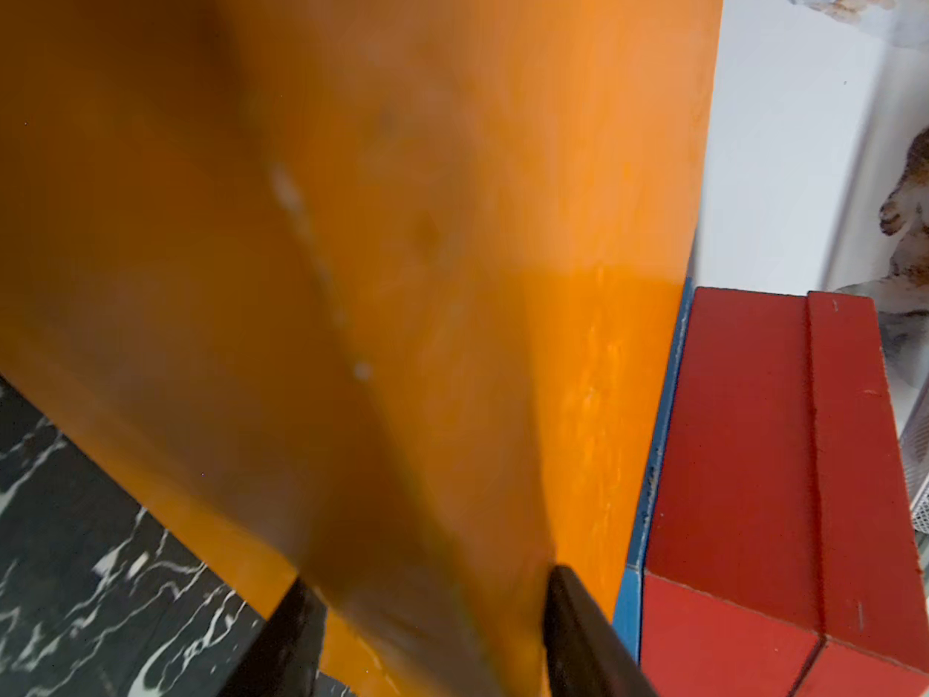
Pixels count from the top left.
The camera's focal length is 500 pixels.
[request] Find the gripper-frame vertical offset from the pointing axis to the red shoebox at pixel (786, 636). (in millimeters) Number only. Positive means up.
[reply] -157
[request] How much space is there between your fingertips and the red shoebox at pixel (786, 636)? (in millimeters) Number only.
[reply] 250
